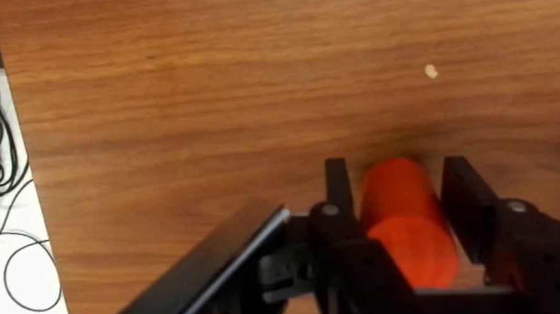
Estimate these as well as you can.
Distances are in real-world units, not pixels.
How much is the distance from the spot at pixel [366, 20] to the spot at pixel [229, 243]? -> Roughly 10.4 cm.
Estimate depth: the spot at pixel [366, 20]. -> Roughly 17.1 cm.
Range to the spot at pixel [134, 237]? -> Roughly 22.8 cm.
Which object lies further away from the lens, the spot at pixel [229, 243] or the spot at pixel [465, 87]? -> The spot at pixel [465, 87].
